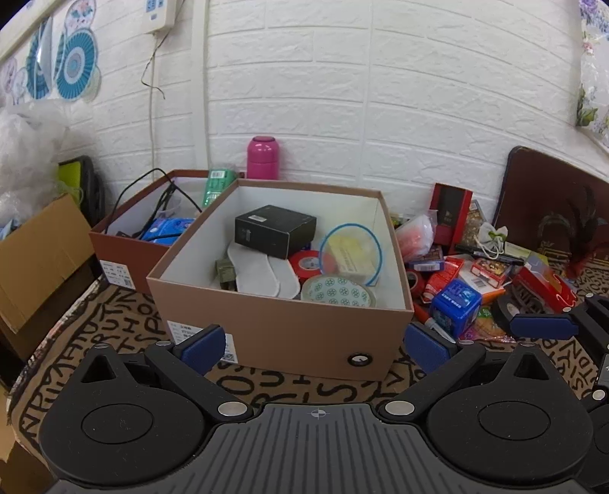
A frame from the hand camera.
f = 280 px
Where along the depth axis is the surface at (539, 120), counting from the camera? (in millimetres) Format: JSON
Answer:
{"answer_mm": 416}
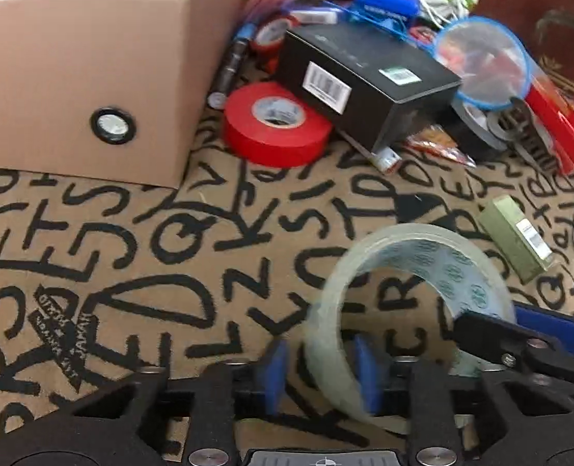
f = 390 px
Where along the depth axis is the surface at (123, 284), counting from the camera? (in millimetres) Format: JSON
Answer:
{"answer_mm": 181}
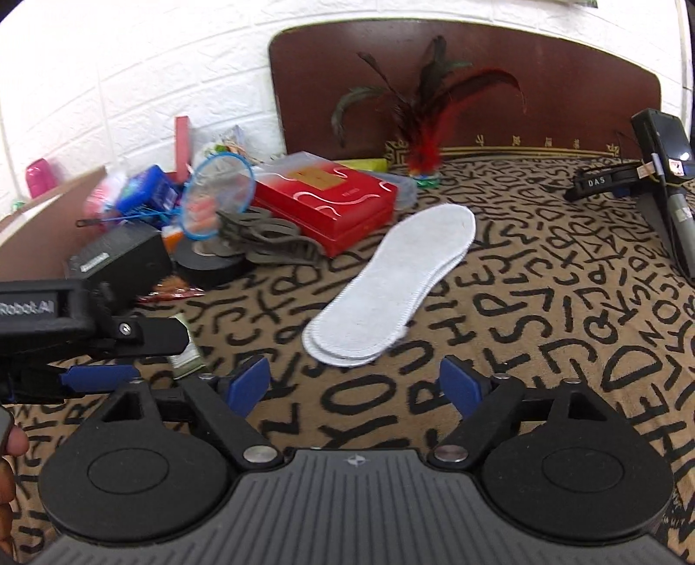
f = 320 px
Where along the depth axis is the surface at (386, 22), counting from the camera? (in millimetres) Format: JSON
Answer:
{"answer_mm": 372}
